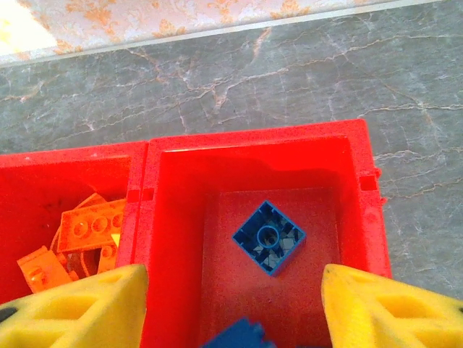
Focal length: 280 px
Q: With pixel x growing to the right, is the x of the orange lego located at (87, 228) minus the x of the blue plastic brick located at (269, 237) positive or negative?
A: Negative
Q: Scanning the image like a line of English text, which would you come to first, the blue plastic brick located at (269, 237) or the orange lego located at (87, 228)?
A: The orange lego
